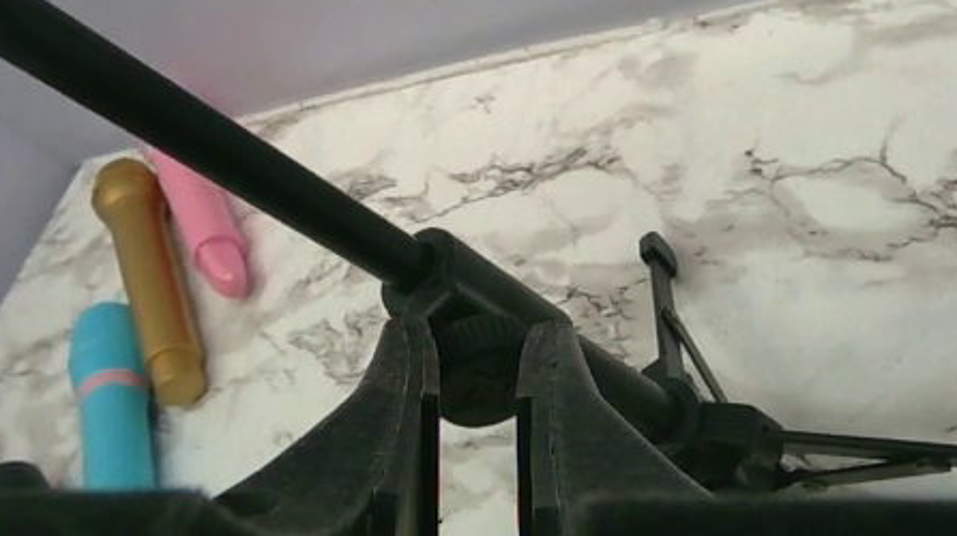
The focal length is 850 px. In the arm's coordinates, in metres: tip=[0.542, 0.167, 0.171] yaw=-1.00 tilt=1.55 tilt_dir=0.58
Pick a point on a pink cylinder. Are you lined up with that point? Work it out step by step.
Pink cylinder: at (200, 232)
Spot straight below the gripper: (492, 347)
Gap right in the picture: about -0.296 m
Gap up in the picture: about 0.239 m
Picture right, in the arm's axes = (cos(yaw), sin(yaw)) = (cos(-1.00), sin(-1.00)) = (0.540, -0.841)
Picture up, in the arm's axes = (-sin(yaw), cos(yaw)) = (0.841, 0.540)
Move = gap right * picture right + gap up * picture up = -0.296 * (0.540, -0.841) + 0.239 * (0.841, 0.540) = (0.041, 0.378) m
Goal = tip + move = (0.542, 0.167) + (0.041, 0.378) = (0.583, 0.545) m
Distance to move = sqrt(0.041^2 + 0.378^2) = 0.380 m
Lined up (within 0.02 m)? 0.380 >= 0.02, so no
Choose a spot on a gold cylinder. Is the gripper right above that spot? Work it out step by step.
Gold cylinder: at (157, 286)
Spot straight below the gripper: (492, 347)
Gap right in the picture: about -0.331 m
Gap up in the picture: about 0.215 m
Picture right, in the arm's axes = (cos(yaw), sin(yaw)) = (cos(-1.00), sin(-1.00)) = (0.540, -0.841)
Picture up, in the arm's axes = (-sin(yaw), cos(yaw)) = (0.841, 0.540)
Move = gap right * picture right + gap up * picture up = -0.331 * (0.540, -0.841) + 0.215 * (0.841, 0.540) = (0.002, 0.394) m
Goal = tip + move = (0.542, 0.167) + (0.002, 0.394) = (0.544, 0.561) m
Distance to move = sqrt(0.002^2 + 0.394^2) = 0.394 m
Lined up (within 0.02 m)? 0.394 >= 0.02, so no
